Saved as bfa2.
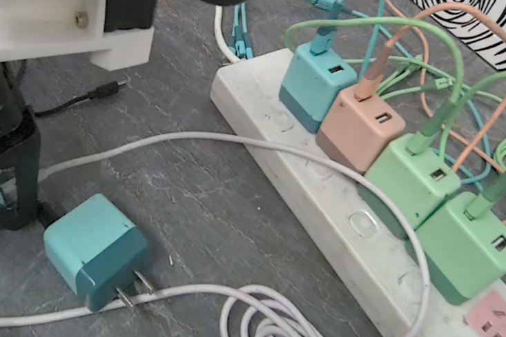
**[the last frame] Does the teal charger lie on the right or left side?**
left

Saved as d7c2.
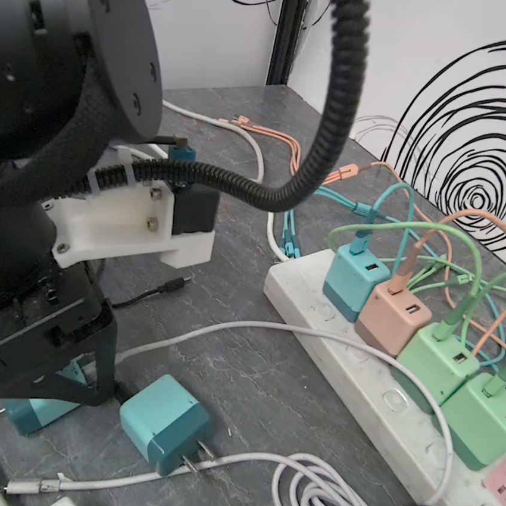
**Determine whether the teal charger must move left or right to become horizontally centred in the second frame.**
right

